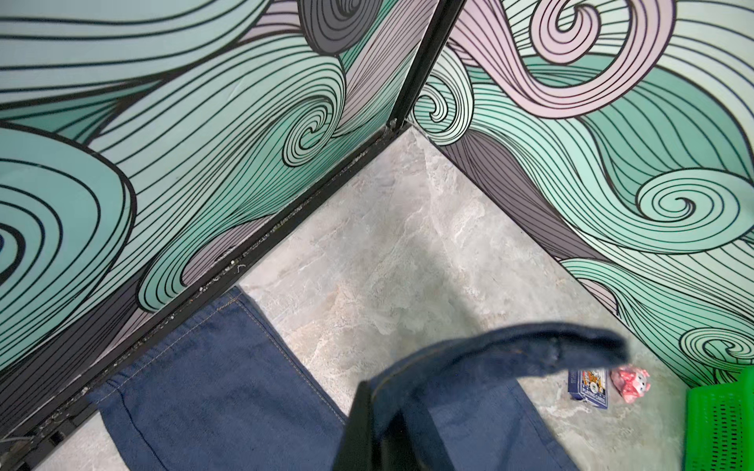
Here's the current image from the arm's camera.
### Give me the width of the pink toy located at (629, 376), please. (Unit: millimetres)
58

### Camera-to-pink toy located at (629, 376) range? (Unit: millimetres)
437

